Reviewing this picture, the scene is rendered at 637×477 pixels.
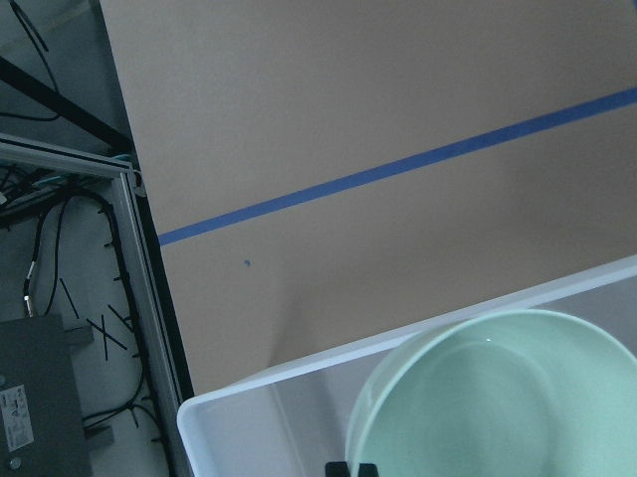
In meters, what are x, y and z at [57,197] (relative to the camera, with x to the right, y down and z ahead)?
(-0.698, -0.117, 1.232)

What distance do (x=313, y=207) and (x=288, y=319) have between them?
91 mm

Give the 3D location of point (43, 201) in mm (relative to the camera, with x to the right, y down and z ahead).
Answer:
(-745, -108, 1249)

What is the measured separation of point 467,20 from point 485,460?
0.282 metres

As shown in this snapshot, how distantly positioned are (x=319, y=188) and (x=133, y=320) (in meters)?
0.969

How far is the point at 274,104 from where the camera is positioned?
14.54 inches

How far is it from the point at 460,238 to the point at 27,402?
1.075 meters

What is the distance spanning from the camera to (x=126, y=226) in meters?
1.175

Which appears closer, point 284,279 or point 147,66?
point 284,279

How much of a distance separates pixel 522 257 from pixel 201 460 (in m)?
0.247

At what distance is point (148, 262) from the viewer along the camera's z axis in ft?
3.871

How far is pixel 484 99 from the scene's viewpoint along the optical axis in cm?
32.3

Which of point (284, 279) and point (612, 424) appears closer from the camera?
point (612, 424)

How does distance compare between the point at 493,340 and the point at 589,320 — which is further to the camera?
the point at 589,320

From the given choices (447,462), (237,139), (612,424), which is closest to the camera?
(612,424)

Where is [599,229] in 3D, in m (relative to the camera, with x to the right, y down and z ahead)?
(0.184, -0.008, 0.302)

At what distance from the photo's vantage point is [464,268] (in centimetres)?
32.8

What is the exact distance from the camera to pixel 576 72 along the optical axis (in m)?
0.305

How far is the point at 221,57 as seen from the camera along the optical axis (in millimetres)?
383

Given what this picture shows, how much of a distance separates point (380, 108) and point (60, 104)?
105.0 cm

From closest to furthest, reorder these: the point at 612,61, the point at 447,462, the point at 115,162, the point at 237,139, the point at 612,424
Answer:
1. the point at 612,424
2. the point at 447,462
3. the point at 612,61
4. the point at 237,139
5. the point at 115,162

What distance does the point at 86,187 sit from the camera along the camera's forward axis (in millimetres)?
1209

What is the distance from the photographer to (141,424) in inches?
46.21
